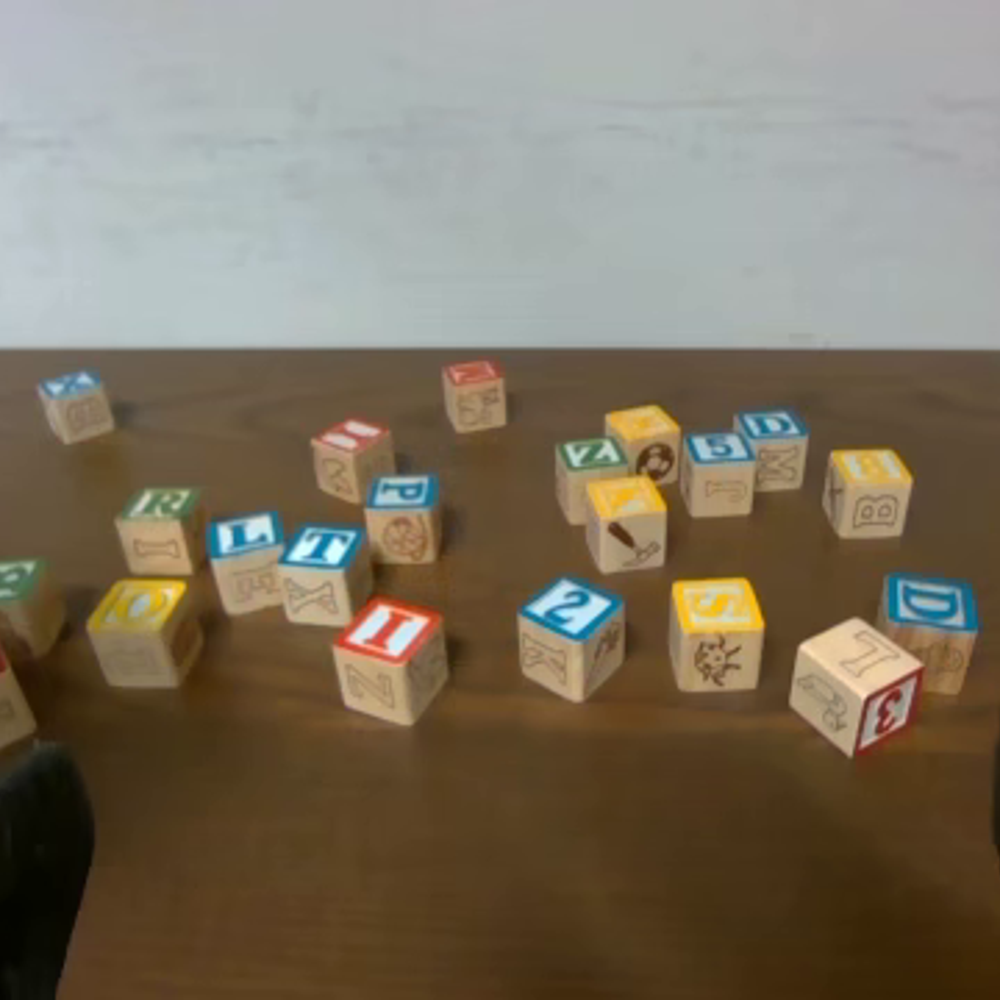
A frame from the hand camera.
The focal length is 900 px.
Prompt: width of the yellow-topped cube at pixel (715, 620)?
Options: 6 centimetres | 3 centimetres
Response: 3 centimetres

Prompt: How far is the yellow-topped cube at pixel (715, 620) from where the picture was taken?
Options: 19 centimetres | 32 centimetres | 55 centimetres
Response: 32 centimetres

